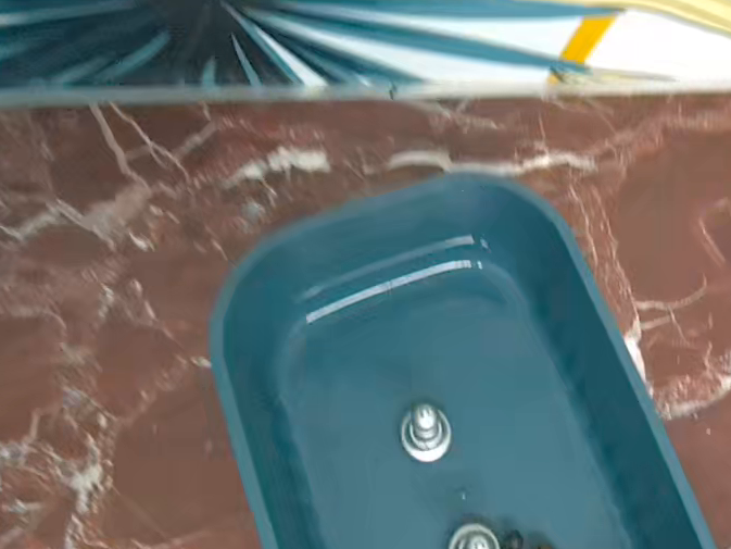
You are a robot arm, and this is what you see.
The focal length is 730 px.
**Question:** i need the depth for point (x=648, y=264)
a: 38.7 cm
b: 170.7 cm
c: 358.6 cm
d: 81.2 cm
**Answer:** a

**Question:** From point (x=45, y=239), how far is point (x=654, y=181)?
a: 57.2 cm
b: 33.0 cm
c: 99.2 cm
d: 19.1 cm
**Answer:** b

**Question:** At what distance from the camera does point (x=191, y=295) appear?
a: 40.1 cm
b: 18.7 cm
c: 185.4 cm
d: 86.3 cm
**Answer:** a

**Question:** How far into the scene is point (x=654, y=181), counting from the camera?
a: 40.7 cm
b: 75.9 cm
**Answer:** a

